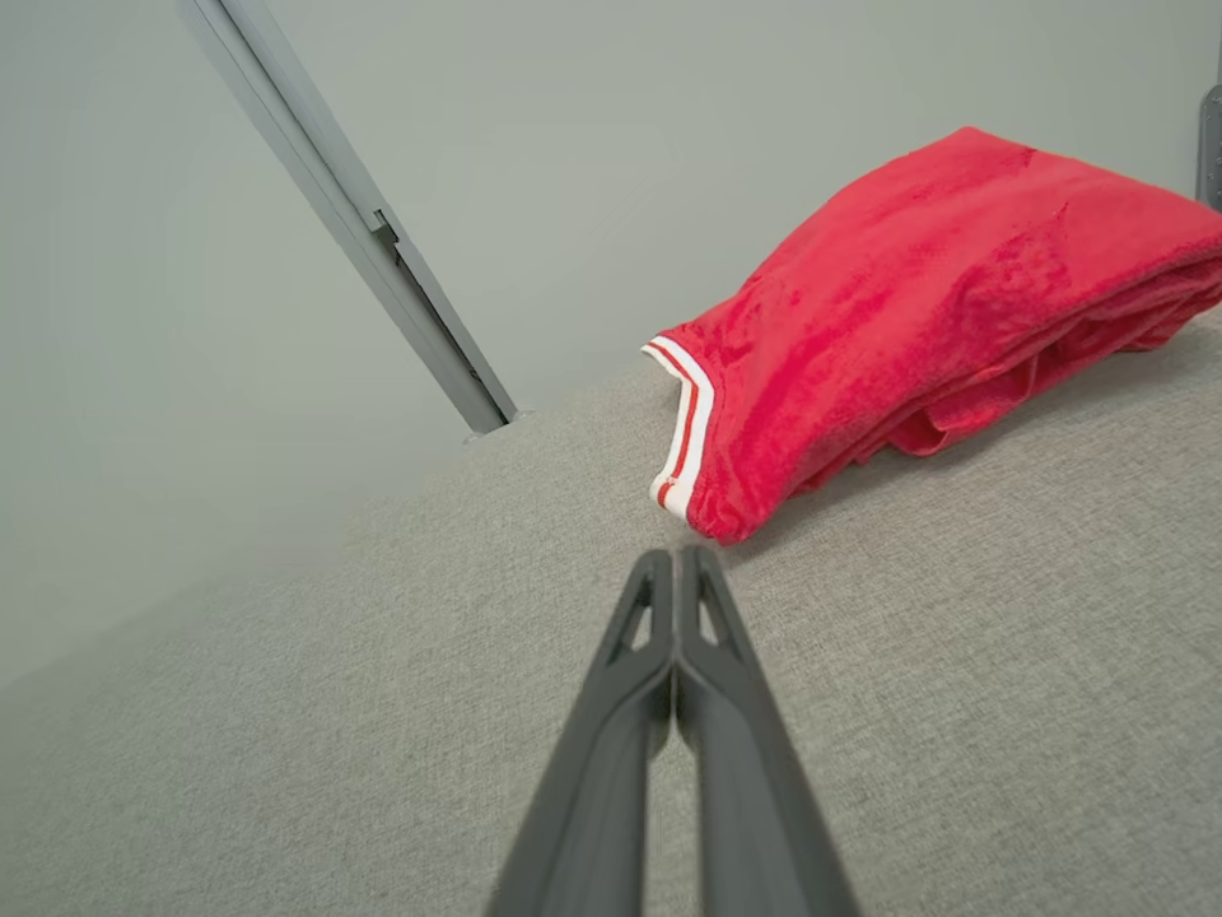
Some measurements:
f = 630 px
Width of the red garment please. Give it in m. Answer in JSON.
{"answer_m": 0.196}

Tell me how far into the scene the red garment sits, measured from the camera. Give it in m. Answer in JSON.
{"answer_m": 0.219}

